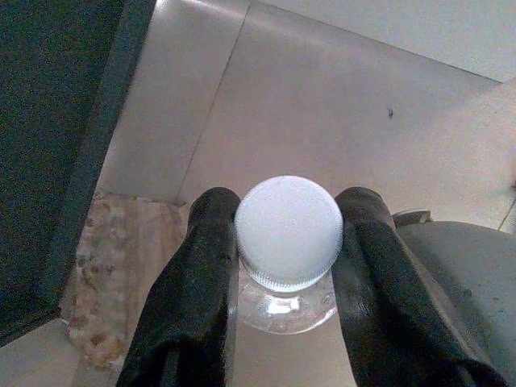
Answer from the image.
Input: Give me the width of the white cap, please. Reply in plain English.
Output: Around 2.6 centimeters, I'd say.
